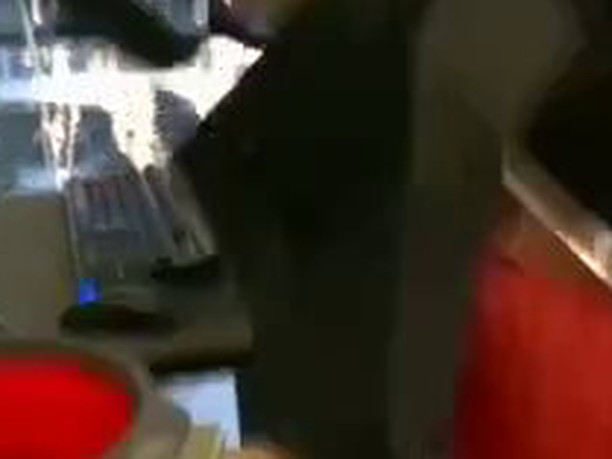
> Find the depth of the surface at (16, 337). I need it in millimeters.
~557 mm
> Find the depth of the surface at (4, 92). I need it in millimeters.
~3748 mm
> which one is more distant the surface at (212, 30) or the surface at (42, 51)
The surface at (42, 51)
